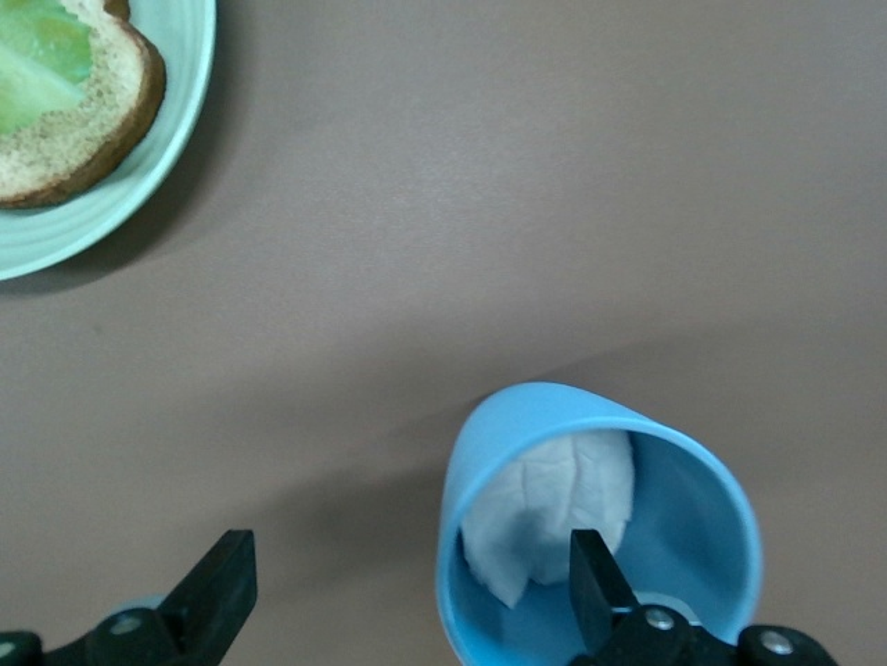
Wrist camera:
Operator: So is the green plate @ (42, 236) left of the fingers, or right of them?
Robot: left
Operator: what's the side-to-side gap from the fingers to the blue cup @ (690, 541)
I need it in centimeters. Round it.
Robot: right by 8
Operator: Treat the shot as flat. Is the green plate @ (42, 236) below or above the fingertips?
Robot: above
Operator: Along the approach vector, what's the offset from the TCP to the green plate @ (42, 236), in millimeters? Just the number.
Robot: 49
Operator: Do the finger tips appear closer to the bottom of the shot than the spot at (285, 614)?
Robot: no
